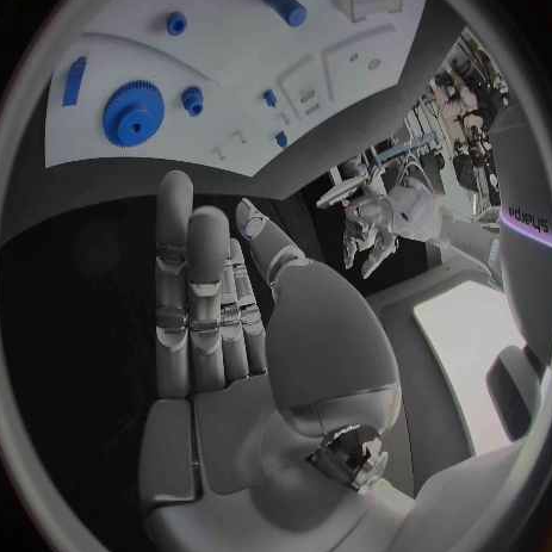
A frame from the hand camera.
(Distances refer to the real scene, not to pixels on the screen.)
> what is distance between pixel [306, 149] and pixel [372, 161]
Just about 1.16 m.
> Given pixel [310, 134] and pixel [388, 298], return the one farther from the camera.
Pixel [388, 298] is the farther one.
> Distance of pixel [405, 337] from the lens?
The depth is 1.55 m.
